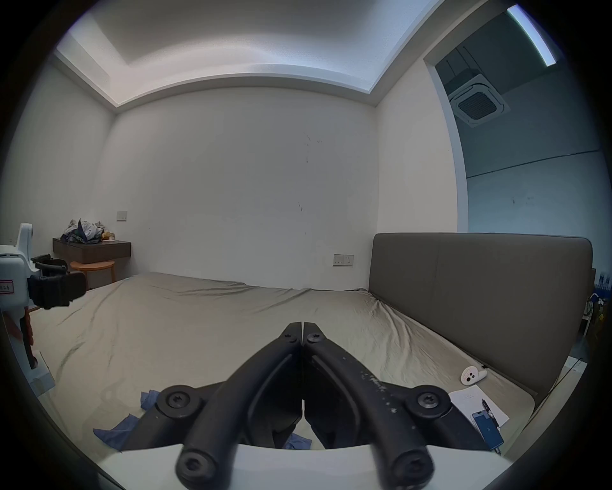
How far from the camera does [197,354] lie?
0.471 meters

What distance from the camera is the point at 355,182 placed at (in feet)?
4.812

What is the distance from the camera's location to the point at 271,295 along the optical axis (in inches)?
47.23

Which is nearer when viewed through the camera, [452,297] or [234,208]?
[452,297]

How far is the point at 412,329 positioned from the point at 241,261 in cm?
125.8

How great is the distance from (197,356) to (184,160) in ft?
5.036

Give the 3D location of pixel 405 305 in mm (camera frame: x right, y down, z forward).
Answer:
(603, 364, 952)

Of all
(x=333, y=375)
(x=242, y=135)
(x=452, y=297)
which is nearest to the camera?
(x=333, y=375)

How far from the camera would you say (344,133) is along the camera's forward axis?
1.432m

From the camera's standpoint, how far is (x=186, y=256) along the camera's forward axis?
1.297m

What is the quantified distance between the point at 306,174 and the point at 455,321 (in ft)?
4.585

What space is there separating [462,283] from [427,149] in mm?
833

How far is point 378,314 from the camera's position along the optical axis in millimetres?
977

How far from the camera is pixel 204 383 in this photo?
0.356m

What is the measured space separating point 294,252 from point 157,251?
1234 millimetres

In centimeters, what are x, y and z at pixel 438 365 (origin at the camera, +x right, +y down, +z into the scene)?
(48.9, 44.3, 45.5)

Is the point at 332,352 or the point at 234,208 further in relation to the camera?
the point at 234,208

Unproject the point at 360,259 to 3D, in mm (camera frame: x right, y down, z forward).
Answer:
(465, 116, 1503)

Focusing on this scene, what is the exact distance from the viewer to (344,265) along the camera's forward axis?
148.7 cm

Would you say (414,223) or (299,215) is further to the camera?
(299,215)

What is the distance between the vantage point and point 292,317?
2.937 ft

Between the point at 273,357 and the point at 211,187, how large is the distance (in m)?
1.537

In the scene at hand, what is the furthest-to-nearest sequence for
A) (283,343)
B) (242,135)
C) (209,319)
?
(242,135) → (209,319) → (283,343)
